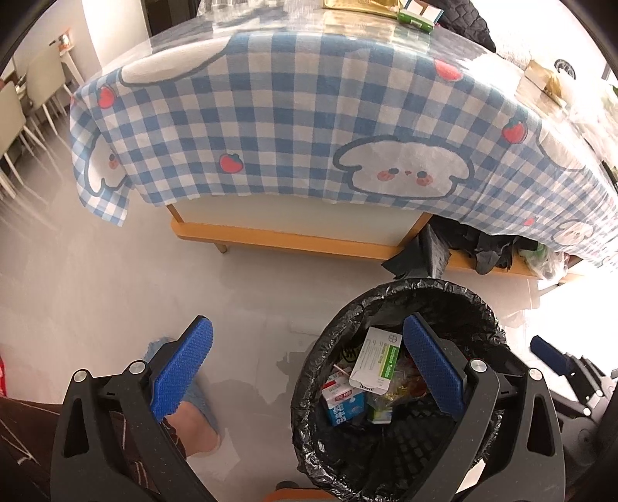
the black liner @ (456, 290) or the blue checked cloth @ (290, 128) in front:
the blue checked cloth
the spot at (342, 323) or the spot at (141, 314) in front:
the spot at (342, 323)
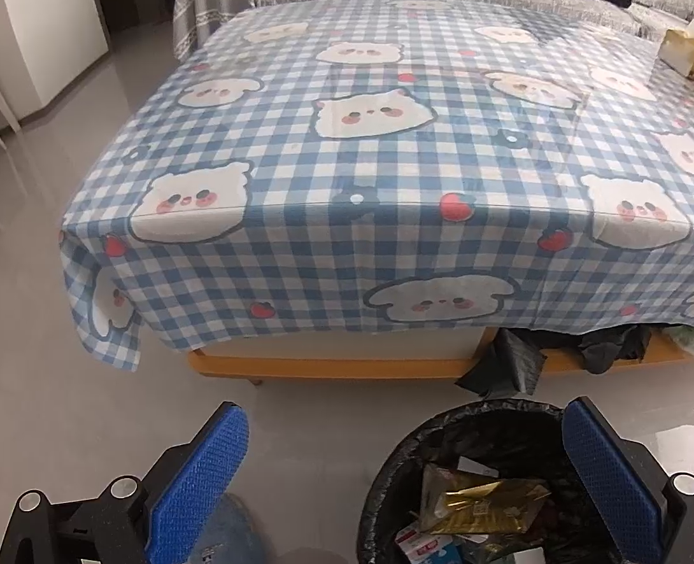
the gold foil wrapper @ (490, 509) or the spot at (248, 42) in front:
the gold foil wrapper @ (490, 509)
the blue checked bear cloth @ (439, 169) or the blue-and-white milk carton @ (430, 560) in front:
the blue checked bear cloth
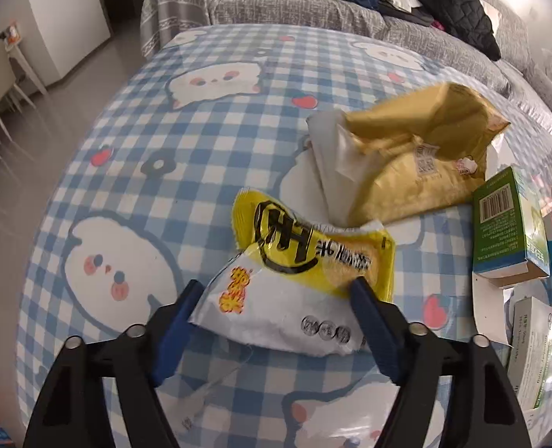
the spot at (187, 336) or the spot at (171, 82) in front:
the spot at (187, 336)
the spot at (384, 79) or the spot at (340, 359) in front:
the spot at (340, 359)
